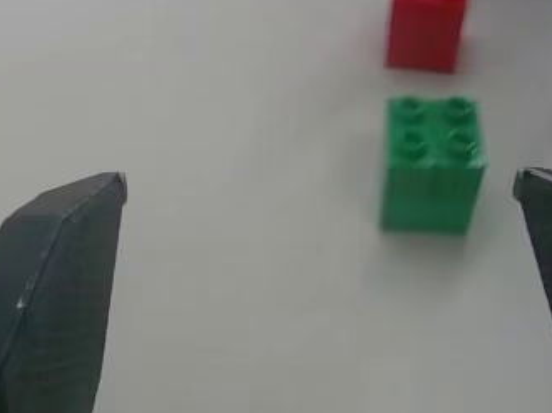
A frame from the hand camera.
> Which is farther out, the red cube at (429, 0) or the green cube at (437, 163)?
red cube
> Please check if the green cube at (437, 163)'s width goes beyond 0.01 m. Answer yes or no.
Yes
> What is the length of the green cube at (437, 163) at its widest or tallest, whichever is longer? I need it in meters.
0.046
